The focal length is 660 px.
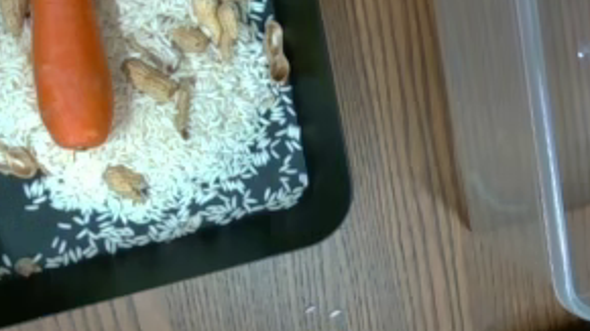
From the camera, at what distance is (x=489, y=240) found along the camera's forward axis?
36.2 centimetres

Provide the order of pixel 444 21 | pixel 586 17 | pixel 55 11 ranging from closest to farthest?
pixel 55 11
pixel 444 21
pixel 586 17

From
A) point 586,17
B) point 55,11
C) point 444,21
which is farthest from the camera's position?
point 586,17

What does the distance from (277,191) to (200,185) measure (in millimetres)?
38

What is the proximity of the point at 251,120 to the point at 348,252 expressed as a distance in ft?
0.28

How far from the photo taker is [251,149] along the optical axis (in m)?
0.32

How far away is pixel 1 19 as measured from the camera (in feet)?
0.93

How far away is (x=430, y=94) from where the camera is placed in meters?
0.34

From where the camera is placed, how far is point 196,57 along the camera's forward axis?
30.2 centimetres

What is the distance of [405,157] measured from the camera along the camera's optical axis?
34.3cm

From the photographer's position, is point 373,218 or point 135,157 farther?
point 373,218

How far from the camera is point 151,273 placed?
0.987ft

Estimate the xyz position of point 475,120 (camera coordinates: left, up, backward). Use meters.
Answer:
(-0.085, 0.021, -0.319)

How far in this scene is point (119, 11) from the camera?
0.960ft

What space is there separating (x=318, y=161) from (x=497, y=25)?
0.10 meters

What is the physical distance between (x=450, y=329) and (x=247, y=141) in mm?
156

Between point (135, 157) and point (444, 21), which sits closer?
point (135, 157)

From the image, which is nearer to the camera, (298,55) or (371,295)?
(298,55)

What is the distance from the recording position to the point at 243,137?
317mm

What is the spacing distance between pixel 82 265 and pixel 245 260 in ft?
0.26

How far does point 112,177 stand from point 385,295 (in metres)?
0.15

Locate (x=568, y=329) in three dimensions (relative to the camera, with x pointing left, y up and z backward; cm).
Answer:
(-15.7, -9.5, -37.9)

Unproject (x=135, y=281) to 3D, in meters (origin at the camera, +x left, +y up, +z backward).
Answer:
(0.073, -0.053, -0.297)
